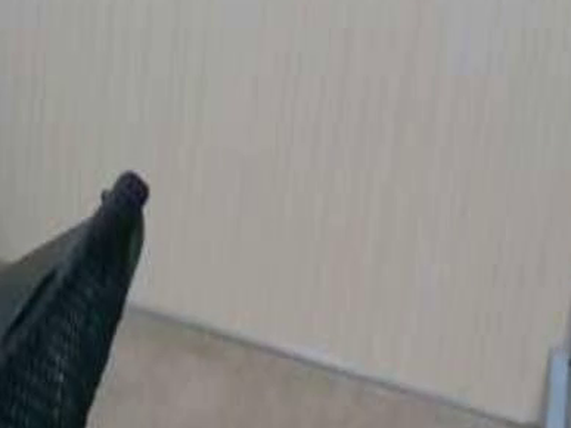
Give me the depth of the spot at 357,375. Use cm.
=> 122.5 cm
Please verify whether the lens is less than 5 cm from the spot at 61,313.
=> No
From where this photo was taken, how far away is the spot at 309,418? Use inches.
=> 43.2 in
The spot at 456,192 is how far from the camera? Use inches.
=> 45.0 in
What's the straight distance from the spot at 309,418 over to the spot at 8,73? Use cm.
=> 66.8 cm
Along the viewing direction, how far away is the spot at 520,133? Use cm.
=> 110.7 cm
